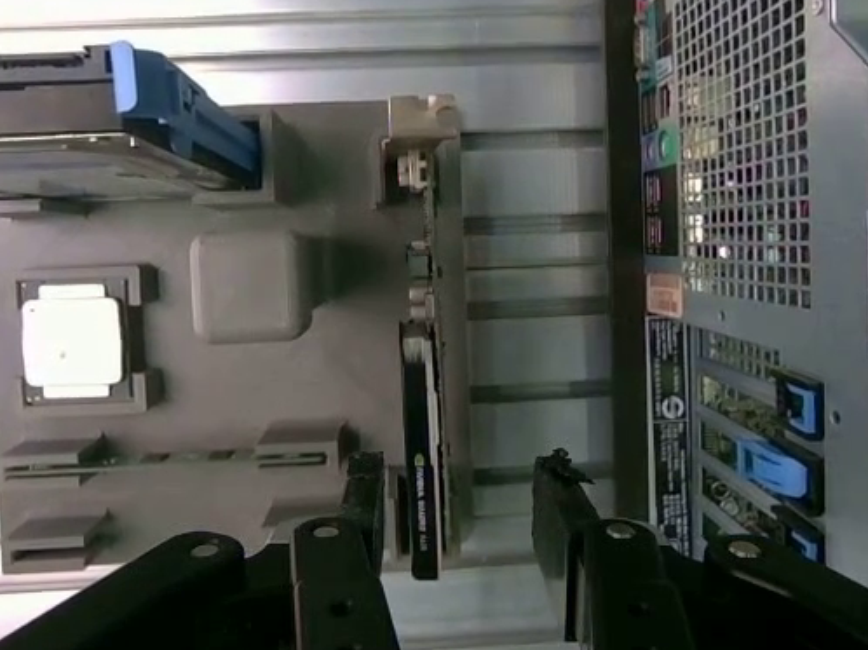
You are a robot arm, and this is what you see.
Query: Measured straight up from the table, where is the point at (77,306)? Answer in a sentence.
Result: Its height is 0.9 in.
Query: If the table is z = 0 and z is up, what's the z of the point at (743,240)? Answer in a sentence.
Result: It's 4.3 in up.
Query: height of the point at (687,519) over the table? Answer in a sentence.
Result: Its height is 0.8 in.
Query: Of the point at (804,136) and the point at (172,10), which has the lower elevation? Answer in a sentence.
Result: The point at (172,10) is lower.
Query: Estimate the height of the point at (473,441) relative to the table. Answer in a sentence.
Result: Its height is 0.0 in.
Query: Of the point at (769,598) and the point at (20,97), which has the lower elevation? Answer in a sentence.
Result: The point at (20,97) is lower.
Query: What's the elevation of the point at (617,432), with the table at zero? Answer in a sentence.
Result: It's 0.6 in up.
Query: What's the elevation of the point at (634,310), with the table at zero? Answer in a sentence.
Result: It's 0.7 in up.
